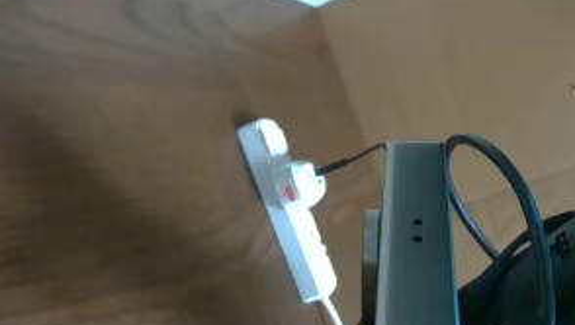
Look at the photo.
Could you tell me how far apart the socket at (x=284, y=202) and pixel (x=274, y=38) really are, in cm? A rough figure will do. 30 cm.
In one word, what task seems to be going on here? Plugging
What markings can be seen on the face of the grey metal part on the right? Two small dark dots
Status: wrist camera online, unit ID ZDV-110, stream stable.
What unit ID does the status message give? The status message gives the unit ID as ZDV-110.
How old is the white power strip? I can't tell the power strip's age from this photo.
What's the camera's distance to pixel (x=63, y=118), in cm? A rough figure will do. 50 cm.
Of pixel (x=274, y=38) and the socket at (x=284, y=202), which lies nearer to the camera? The socket at (x=284, y=202).
